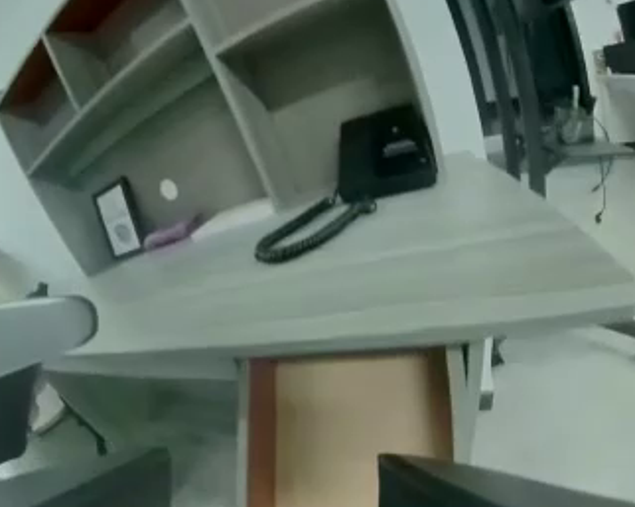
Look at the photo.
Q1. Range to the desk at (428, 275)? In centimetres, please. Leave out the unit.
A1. 20.0

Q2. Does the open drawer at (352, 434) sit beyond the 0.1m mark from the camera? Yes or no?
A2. Yes

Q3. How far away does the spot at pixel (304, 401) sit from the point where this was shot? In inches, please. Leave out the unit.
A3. 11.3

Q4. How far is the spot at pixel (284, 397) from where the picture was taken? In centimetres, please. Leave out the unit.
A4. 29.4

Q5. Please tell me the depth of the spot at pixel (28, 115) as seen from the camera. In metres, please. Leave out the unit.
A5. 0.580

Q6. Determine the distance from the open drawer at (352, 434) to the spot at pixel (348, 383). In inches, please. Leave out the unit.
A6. 2.0

